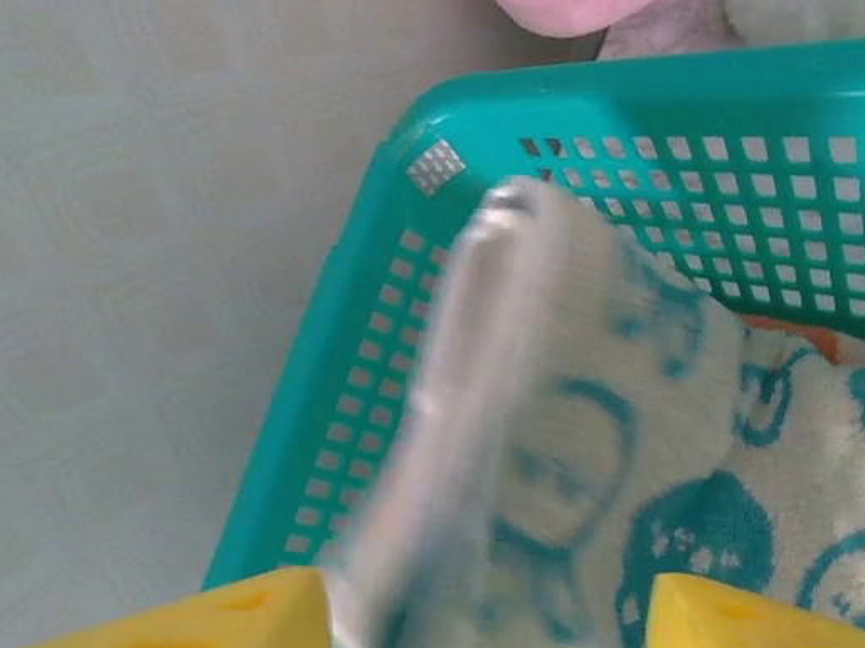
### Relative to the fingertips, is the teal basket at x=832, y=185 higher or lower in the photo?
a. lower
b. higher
b

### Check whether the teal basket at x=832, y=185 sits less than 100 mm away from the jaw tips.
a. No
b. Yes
a

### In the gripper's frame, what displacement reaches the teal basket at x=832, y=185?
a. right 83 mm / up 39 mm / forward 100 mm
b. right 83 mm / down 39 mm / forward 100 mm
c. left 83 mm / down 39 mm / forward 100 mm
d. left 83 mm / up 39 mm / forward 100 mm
a

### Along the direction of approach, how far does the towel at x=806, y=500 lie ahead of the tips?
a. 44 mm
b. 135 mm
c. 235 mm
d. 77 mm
d

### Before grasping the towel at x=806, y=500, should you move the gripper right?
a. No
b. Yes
b

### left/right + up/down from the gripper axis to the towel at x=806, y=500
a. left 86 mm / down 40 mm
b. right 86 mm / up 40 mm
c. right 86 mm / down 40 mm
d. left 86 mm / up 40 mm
c

